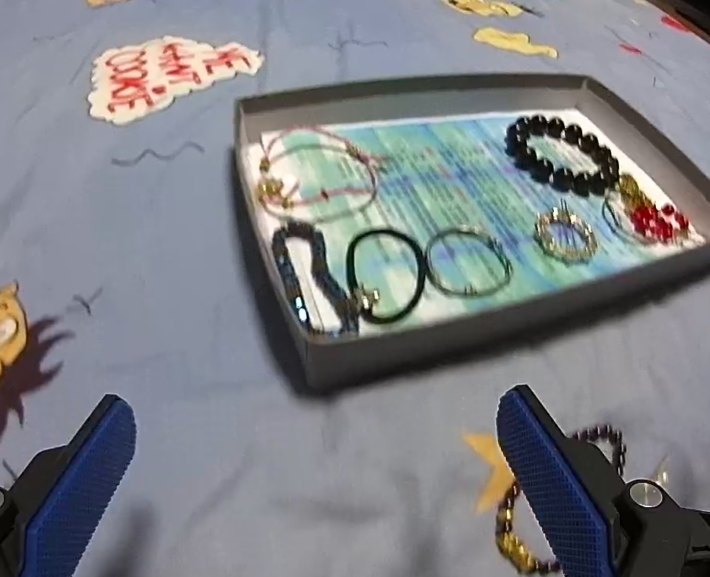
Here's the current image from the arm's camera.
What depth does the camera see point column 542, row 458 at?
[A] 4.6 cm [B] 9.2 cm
[B] 9.2 cm
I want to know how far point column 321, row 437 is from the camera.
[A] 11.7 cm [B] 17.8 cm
[B] 17.8 cm
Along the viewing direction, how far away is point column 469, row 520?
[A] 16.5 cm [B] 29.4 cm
[A] 16.5 cm
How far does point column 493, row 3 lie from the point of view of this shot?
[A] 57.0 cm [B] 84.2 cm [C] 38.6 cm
[A] 57.0 cm
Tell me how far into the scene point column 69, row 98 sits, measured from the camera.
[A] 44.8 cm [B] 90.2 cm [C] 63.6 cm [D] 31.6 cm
[D] 31.6 cm
